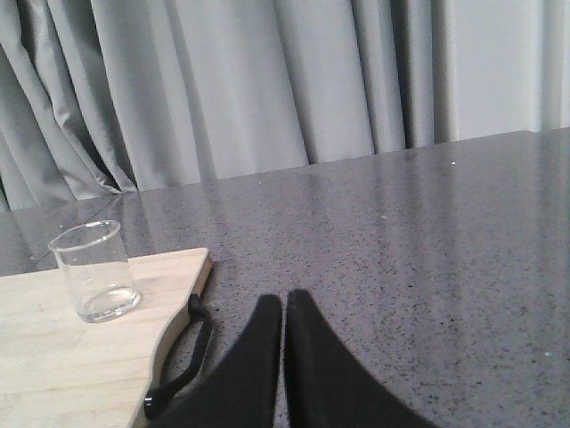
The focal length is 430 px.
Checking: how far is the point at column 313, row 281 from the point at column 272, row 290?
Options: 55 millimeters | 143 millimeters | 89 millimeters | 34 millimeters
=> 34 millimeters
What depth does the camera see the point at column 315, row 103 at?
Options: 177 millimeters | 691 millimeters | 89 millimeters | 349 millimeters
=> 691 millimeters
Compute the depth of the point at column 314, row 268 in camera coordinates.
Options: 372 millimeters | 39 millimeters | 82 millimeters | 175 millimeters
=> 372 millimeters
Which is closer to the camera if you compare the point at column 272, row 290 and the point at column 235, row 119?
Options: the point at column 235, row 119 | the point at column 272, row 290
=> the point at column 272, row 290
